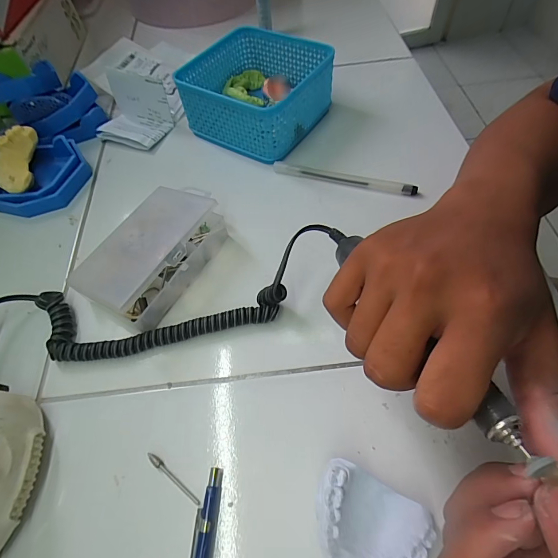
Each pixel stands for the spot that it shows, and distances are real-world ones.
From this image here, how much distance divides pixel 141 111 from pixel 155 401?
334 mm

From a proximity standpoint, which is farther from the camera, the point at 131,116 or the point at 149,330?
the point at 131,116

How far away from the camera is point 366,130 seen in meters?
0.402

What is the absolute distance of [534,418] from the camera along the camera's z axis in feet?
0.445

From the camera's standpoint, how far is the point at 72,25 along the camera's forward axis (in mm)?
507

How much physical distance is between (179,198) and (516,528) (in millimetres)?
290

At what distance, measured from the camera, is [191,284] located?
0.299 metres

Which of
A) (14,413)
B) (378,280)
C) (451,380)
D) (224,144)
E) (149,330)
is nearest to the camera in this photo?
(451,380)

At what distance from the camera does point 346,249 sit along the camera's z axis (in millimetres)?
234

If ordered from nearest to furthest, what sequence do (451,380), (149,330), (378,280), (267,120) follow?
(451,380) < (378,280) < (149,330) < (267,120)

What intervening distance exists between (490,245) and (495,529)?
0.113 m

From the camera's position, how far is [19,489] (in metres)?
0.205

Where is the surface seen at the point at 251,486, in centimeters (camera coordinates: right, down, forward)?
(-1.7, 13.0, 21.7)

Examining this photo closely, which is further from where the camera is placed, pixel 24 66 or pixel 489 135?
pixel 24 66

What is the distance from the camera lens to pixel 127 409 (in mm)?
247

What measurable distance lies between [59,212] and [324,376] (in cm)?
30.7

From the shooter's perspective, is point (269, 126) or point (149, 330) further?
point (269, 126)

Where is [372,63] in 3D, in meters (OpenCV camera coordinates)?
(0.122, -0.281, 0.452)

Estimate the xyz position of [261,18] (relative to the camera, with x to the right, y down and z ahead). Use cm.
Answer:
(-2.5, -36.1, 48.3)

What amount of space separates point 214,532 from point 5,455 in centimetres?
13.1

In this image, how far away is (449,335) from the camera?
0.460 ft

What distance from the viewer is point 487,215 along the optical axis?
0.607 ft

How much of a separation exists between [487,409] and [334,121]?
349mm
